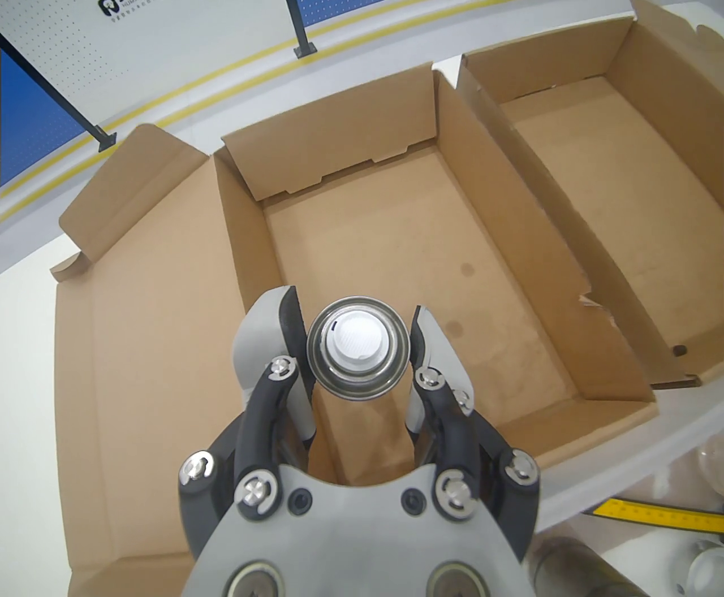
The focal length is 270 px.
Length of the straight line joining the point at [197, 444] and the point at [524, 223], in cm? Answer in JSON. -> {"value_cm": 28.7}
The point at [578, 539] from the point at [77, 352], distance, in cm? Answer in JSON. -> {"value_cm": 48.2}
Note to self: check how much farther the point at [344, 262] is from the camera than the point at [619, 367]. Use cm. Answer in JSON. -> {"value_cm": 10.2}
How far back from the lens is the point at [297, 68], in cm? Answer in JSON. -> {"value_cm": 161.7}
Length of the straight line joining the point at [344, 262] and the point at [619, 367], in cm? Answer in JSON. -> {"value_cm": 21.8}
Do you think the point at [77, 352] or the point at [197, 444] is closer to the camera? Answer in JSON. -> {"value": "point at [197, 444]"}
